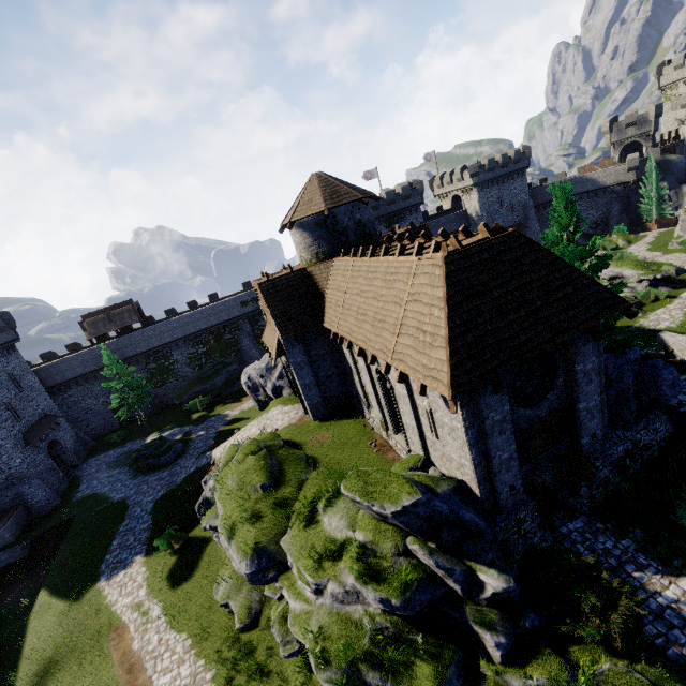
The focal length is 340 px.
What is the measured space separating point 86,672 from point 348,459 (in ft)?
53.6

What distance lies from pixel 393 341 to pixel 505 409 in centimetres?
421

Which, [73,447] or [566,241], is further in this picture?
[73,447]

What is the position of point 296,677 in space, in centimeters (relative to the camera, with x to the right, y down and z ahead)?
(-174, 1247, 1277)

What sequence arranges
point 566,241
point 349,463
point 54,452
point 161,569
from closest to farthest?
point 566,241
point 349,463
point 161,569
point 54,452

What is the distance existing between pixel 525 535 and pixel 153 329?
44.1 meters

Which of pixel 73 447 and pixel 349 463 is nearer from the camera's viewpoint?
pixel 349 463

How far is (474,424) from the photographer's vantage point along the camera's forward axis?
1045 centimetres

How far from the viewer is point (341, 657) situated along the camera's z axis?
1027 centimetres

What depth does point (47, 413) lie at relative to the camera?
35.9 m

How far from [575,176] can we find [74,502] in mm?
80408

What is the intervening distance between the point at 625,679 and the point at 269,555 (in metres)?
11.1

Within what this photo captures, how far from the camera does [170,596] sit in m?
17.9

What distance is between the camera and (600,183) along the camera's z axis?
5341 centimetres

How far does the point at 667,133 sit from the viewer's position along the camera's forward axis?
62.7 metres

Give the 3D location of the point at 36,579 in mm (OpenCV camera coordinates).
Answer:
(-23671, 18282, 26531)

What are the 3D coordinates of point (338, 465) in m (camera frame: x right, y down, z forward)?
(-0.24, 6.16, 17.20)

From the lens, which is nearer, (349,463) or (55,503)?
(349,463)

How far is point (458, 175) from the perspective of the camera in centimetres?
5262

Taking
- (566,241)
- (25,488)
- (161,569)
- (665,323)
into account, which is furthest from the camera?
(25,488)

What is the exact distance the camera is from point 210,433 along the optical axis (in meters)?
33.8

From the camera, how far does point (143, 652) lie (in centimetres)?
1590

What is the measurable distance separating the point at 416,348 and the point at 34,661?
1005 inches
